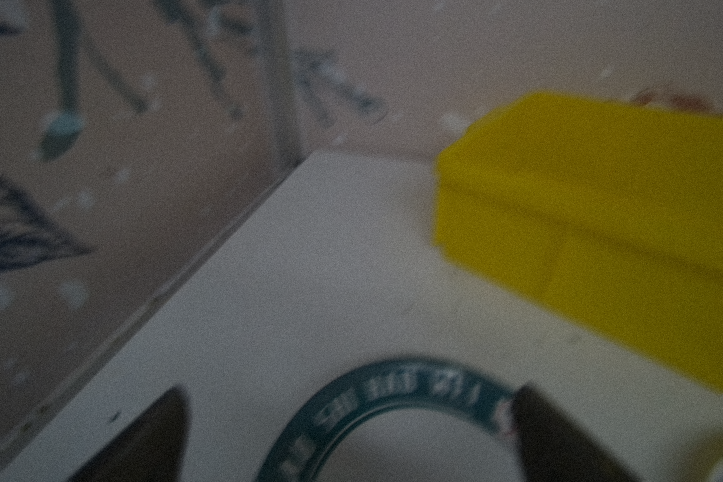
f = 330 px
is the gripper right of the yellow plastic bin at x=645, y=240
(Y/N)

N

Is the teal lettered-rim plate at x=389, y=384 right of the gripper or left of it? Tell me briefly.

I'd say right.

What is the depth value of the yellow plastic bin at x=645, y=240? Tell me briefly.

I'd say 8.1 inches.

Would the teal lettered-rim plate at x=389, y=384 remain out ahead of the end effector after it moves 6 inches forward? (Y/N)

N

